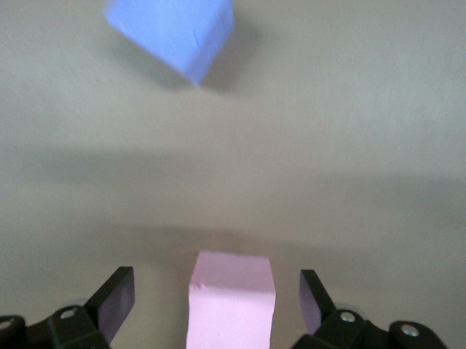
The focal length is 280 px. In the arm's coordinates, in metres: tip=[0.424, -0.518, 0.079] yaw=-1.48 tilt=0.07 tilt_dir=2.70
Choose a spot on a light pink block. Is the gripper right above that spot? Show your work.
Light pink block: at (231, 298)
Going straight down, the gripper lands at: (227, 232)
Error right in the picture ≈ 0.006 m
Error up in the picture ≈ -0.029 m
Picture right, in the arm's axes = (cos(yaw), sin(yaw)) = (cos(-1.48), sin(-1.48)) = (0.091, -0.996)
Picture up, in the arm's axes = (-sin(yaw), cos(yaw)) = (0.996, 0.091)
Move = error right × picture right + error up × picture up = 0.006 × (0.091, -0.996) + (-0.029) × (0.996, 0.091) = (-0.028, -0.009) m
New position = tip + move = (0.424, -0.518) + (-0.028, -0.009) = (0.396, -0.527) m
Distance to move = √((-0.028)² + (-0.009)²) = 0.029 m
Lined up (within 0.02 m)? 0.029 ≥ 0.02, so no
